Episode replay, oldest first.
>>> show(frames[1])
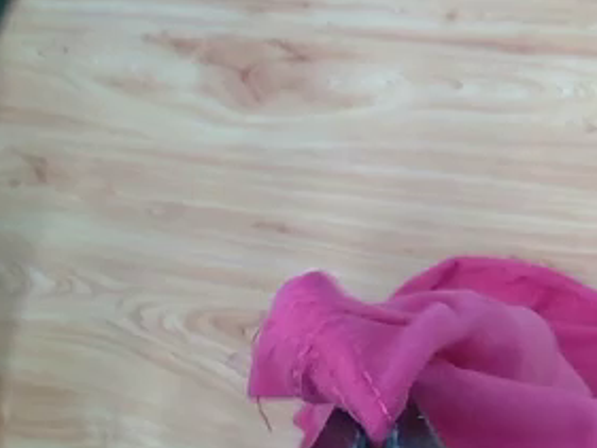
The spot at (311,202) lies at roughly 52.4 centimetres from the camera.
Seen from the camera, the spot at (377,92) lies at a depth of 54.1 centimetres.
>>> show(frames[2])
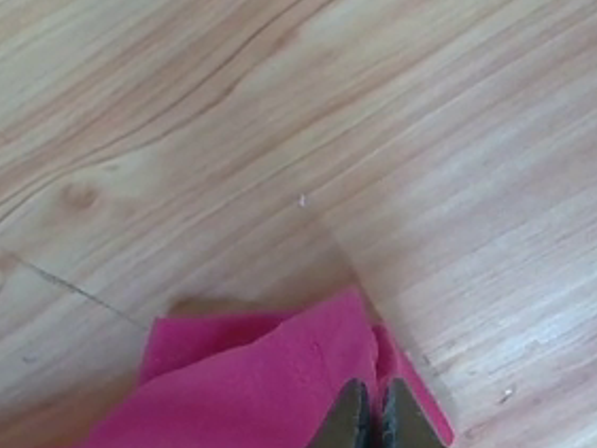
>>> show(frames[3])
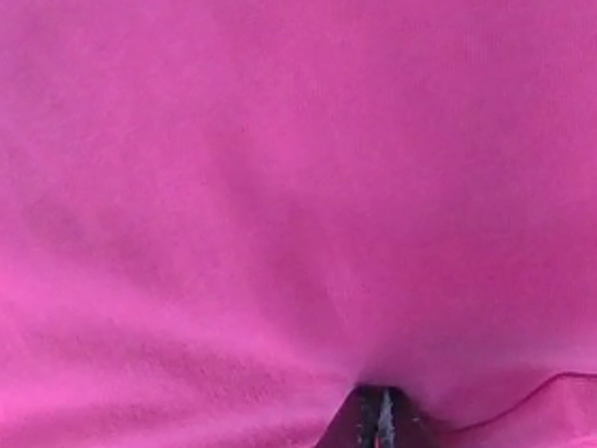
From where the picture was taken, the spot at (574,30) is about 12.4 centimetres away.
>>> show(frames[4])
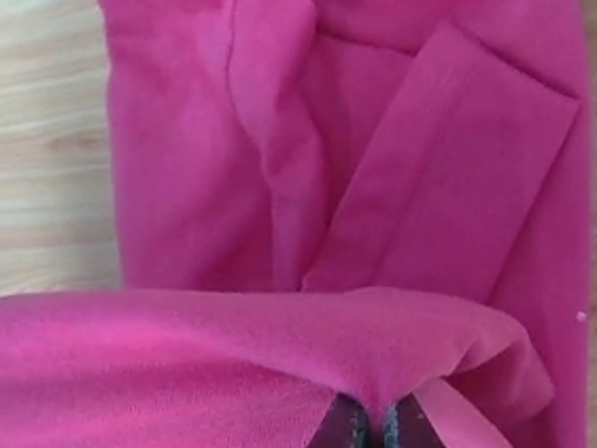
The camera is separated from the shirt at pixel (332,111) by 27.8 centimetres.
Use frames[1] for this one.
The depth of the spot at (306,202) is 52.5 centimetres.
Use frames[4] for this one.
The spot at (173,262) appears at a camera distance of 31.0 centimetres.
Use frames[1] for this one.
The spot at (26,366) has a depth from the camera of 54.0 centimetres.
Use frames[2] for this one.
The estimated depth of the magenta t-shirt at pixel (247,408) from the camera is 21.4 centimetres.
